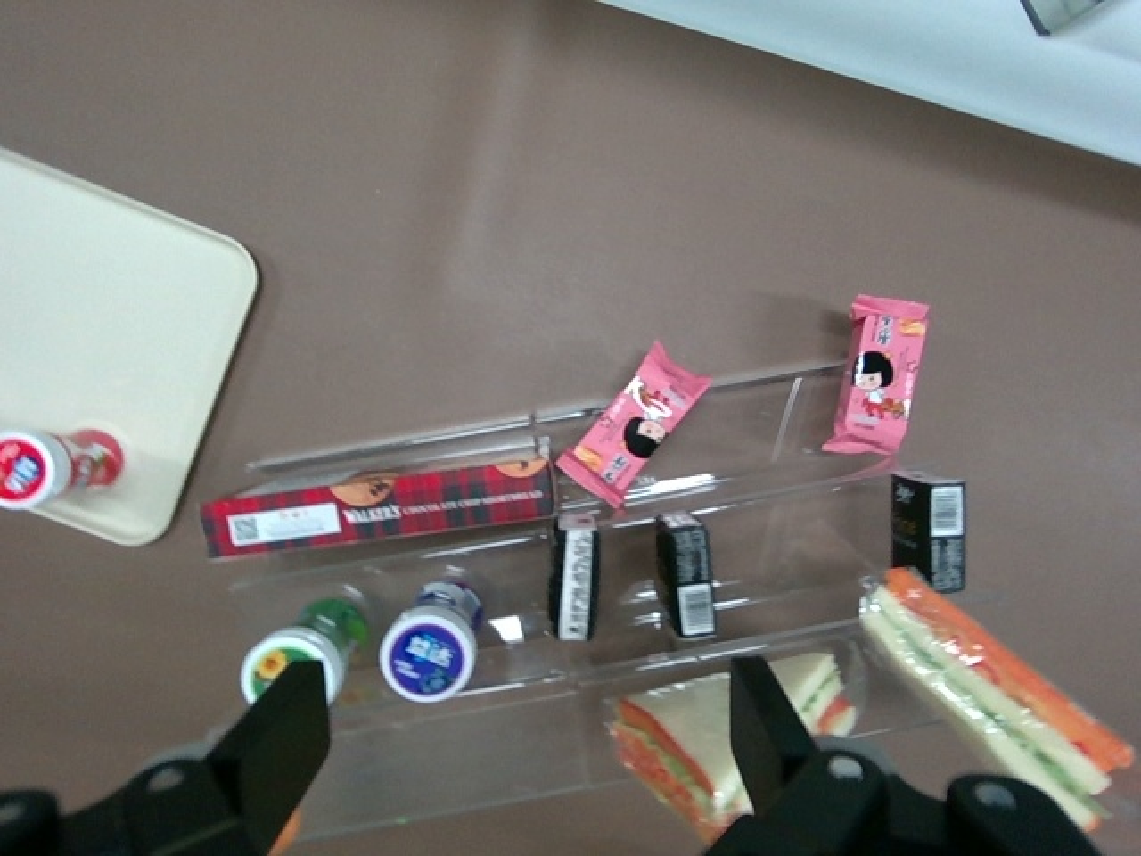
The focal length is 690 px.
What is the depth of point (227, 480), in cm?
56.9
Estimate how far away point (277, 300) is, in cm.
56.4
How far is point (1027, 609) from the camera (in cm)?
60.1
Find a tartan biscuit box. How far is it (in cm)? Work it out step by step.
Position in the image: (359, 507)
Endpoints: (202, 525), (551, 484)
Apparent size = √((551 - 202)² + (525 - 484)²) = 351 px
True size ≈ 23.7 cm
Depth = focal length · true size / apparent size = 690 · 23.7 / 351 = 46.6 cm
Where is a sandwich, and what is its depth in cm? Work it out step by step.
Position in the image: (1008, 712)
Endpoints: (961, 736), (1023, 659)
Apparent size = √((1023 - 961)² + (736 - 659)²) = 99 px
True size ≈ 5.5 cm
Depth = focal length · true size / apparent size = 690 · 5.5 / 99 = 38.3 cm
